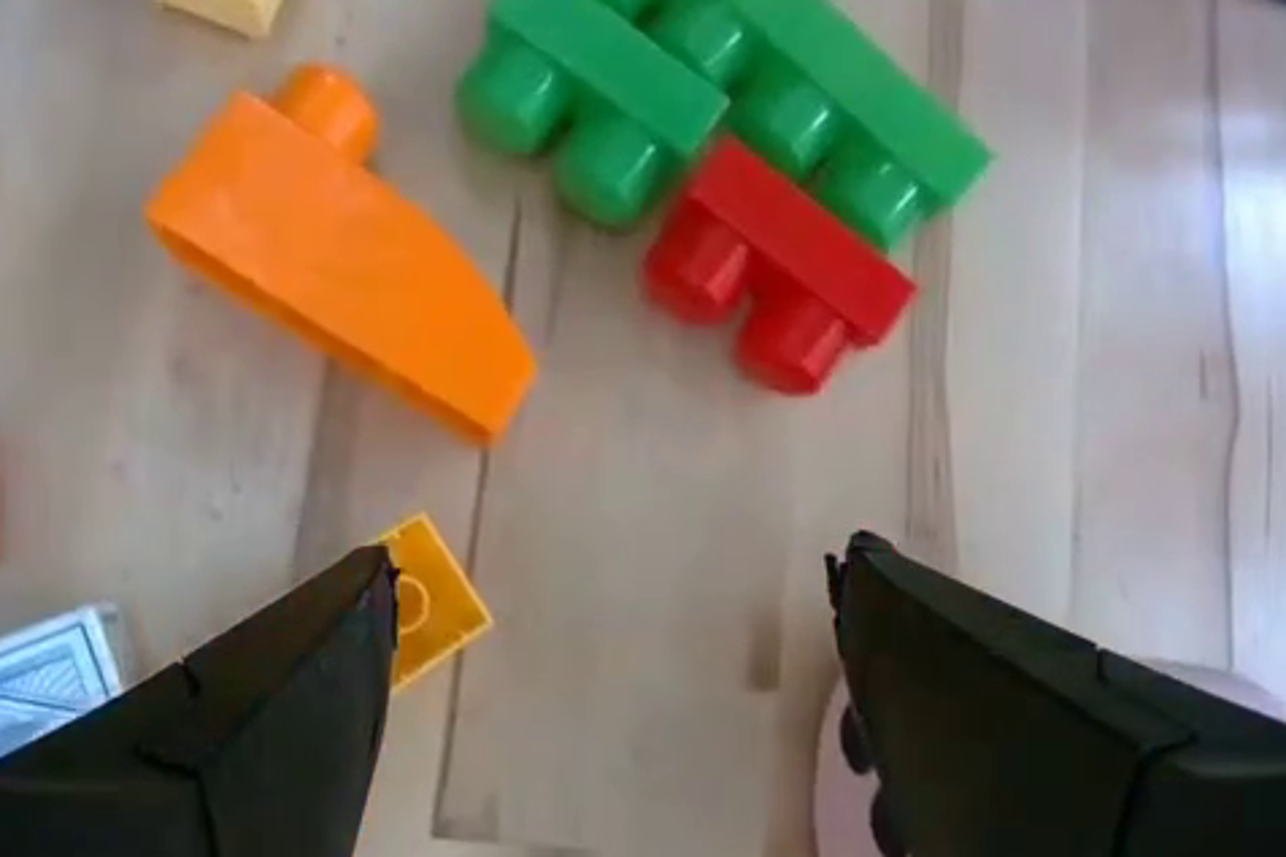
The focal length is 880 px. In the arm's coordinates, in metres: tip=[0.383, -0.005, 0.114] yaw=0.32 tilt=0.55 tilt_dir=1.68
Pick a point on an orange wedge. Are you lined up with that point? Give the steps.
Orange wedge: at (349, 260)
Going straight down, the gripper lands at: (525, 593)
Offset right in the image ≈ -0.045 m
Offset up in the image ≈ 0.074 m
Image right, in the arm's axes = (cos(yaw), sin(yaw)) = (cos(0.32), sin(0.32)) = (0.949, 0.315)
Image up, in the arm's axes = (-sin(yaw), cos(yaw)) = (-0.315, 0.949)
Move = offset right × image right + offset up × image up = -0.045 × (0.949, 0.315) + 0.074 × (-0.315, 0.949) = (-0.066, 0.056) m
New position = tip + move = (0.383, -0.005) + (-0.066, 0.056) = (0.317, 0.051) m
Distance to move = √((-0.066)² + 0.056²) = 0.087 m
Lined up (within 0.02 m)? 0.087 ≥ 0.02, so no
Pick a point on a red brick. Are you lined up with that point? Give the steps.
Red brick: at (782, 260)
Going straight down, the gripper lands at: (525, 593)
Offset right in the image ≈ 0.060 m
Offset up in the image ≈ 0.081 m
Image right, in the arm's axes = (cos(yaw), sin(yaw)) = (cos(0.32), sin(0.32)) = (0.949, 0.315)
Image up, in the arm's axes = (-sin(yaw), cos(yaw)) = (-0.315, 0.949)
Move = offset right × image right + offset up × image up = 0.060 × (0.949, 0.315) + 0.081 × (-0.315, 0.949) = (0.031, 0.096) m
New position = tip + move = (0.383, -0.005) + (0.031, 0.096) = (0.414, 0.091) m
Distance to move = √(0.031² + 0.096²) = 0.101 m
Lined up (within 0.02 m)? 0.101 ≥ 0.02, so no
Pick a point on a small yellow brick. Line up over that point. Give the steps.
Small yellow brick: at (422, 598)
Going straight down, the gripper lands at: (525, 593)
Offset right in the image ≈ -0.027 m
Offset up in the image ≈ -0.002 m
Image right, in the arm's axes = (cos(yaw), sin(yaw)) = (cos(0.32), sin(0.32)) = (0.949, 0.315)
Image up, in the arm's axes = (-sin(yaw), cos(yaw)) = (-0.315, 0.949)
Move = offset right × image right + offset up × image up = -0.027 × (0.949, 0.315) + (-0.002) × (-0.315, 0.949) = (-0.025, -0.010) m
New position = tip + move = (0.383, -0.005) + (-0.025, -0.010) = (0.358, -0.015) m
Distance to move = √((-0.025)² + (-0.010)²) = 0.027 m
Lined up to begin with (within 0.02 m)? 0.027 ≥ 0.02, so no
